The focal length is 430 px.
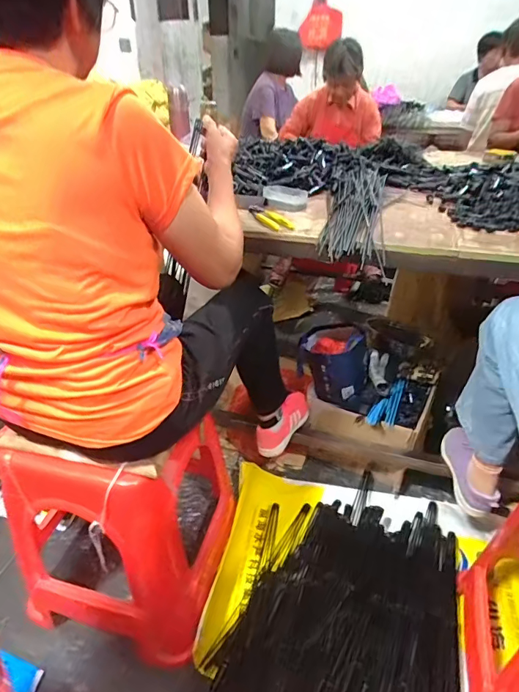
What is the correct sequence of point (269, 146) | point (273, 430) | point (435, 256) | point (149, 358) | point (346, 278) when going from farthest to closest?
point (346, 278)
point (269, 146)
point (273, 430)
point (435, 256)
point (149, 358)

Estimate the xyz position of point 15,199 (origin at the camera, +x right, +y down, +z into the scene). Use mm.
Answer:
(-272, -163, 478)

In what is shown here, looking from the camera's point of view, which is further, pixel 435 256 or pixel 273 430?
pixel 273 430

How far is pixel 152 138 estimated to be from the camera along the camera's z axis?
0.503m

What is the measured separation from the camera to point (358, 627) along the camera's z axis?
87.9cm

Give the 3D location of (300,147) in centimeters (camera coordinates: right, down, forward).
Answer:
(12.6, -60.3, 130.6)

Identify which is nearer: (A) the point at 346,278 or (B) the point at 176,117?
(B) the point at 176,117

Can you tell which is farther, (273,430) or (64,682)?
(273,430)

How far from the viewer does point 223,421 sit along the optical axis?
1.258m

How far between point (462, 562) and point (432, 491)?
0.680 ft

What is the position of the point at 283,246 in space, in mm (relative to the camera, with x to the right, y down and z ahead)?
(51, -211, 912)

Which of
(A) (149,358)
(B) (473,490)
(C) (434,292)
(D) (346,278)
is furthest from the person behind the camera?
(D) (346,278)

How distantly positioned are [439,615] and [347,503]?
0.341m

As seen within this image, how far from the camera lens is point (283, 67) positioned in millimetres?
2422

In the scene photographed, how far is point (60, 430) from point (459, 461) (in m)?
0.928

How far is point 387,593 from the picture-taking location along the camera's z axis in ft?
3.076

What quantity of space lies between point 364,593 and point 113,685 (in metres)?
0.540

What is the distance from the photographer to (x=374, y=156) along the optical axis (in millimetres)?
1349

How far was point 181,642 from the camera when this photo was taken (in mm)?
892

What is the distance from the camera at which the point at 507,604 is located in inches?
37.69

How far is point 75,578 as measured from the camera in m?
0.982

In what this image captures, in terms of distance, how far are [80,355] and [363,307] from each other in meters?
1.768

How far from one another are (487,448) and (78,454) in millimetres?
818
